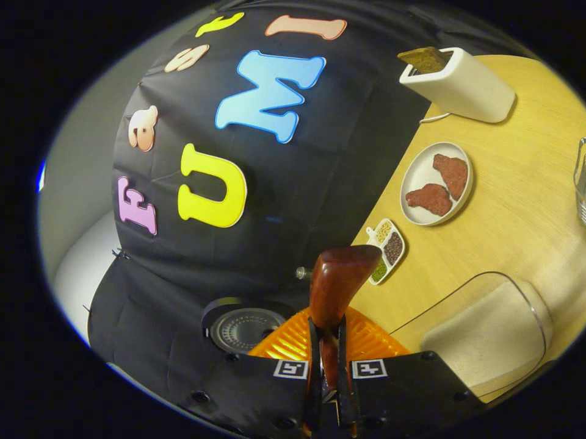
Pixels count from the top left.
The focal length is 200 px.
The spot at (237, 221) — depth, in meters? Looks like 0.726 m.
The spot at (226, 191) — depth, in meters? Looks like 0.685 m.
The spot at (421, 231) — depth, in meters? Looks like 0.368 m.
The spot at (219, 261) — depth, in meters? Looks like 0.824 m.
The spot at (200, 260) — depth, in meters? Looks like 0.829 m.
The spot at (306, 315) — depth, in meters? Looks like 0.115 m.
